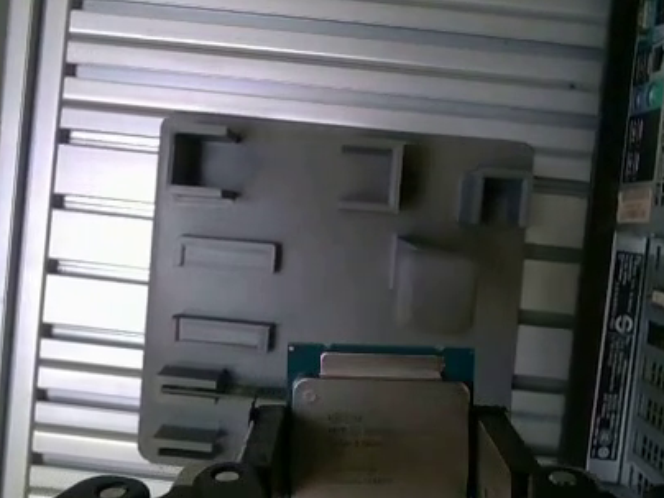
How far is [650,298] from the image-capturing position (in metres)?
0.354

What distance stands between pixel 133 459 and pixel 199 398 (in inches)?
2.48

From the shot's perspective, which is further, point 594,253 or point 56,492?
point 56,492

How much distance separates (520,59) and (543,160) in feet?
0.197

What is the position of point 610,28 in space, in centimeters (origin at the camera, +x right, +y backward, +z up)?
(15.5, -35.7, 12.3)

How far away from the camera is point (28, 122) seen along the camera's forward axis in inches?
15.32

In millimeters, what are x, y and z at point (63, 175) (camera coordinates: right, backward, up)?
(-162, -388, 45)

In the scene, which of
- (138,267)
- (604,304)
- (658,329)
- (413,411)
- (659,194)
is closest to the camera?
(413,411)

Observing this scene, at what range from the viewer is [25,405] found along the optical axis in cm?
39.7

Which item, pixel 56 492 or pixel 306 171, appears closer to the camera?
pixel 306 171

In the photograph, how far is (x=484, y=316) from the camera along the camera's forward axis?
1.249ft

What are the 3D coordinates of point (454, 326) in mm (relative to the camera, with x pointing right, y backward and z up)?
(46, -243, -29)

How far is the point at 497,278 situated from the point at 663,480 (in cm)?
13.2

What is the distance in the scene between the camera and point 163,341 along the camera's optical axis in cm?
38.3

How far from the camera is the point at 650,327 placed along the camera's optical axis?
0.351 m

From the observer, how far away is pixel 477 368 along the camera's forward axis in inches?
15.09

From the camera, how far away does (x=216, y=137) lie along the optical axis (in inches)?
14.06

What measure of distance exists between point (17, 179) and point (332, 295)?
7.95 inches

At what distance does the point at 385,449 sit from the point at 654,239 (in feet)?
0.871

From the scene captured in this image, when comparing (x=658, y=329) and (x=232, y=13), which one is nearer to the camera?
(x=658, y=329)

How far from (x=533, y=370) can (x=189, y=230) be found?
0.719 ft

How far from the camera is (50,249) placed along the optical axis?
392 mm

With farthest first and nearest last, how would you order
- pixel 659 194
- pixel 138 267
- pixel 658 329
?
1. pixel 138 267
2. pixel 658 329
3. pixel 659 194
